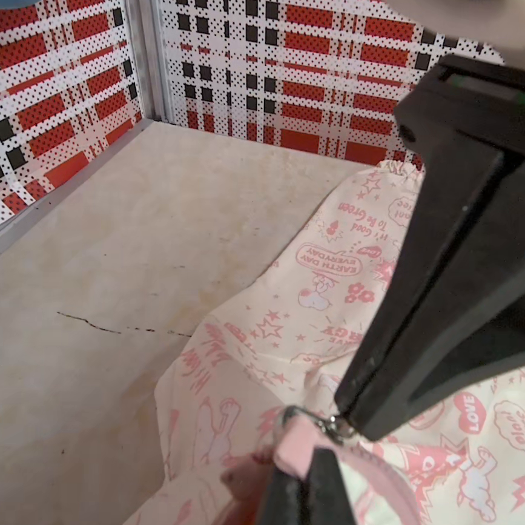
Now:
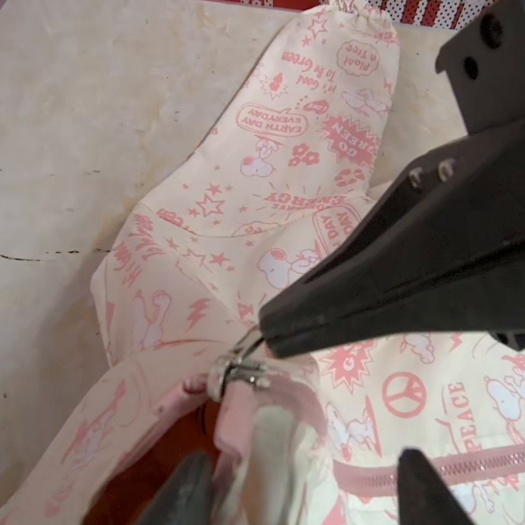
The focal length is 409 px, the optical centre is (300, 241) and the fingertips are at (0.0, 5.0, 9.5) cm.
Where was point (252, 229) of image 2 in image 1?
[309, 359]
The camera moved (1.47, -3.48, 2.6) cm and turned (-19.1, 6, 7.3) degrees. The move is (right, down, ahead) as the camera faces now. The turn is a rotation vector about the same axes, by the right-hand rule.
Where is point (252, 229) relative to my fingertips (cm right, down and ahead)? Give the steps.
In image 1: (309, 359)
Lens distortion: small, but non-square pixels can throw off triangulation
Estimated depth ≈ 33.5 cm
Right of the camera = (x - centre x) · depth / focal length = (252 - 300) · 33.5 / 409 = -3.9 cm
Down from the camera = (y - centre y) · depth / focal length = (229 - 241) · 33.5 / 409 = -1.0 cm
From the fingertips = (right, down, depth) - fingertips = (-3.9, -1.0, 33.5) - (0.0, 5.0, 9.5) = (-3.9, -6.0, 24.0) cm
Is that point where the fingertips would close? no
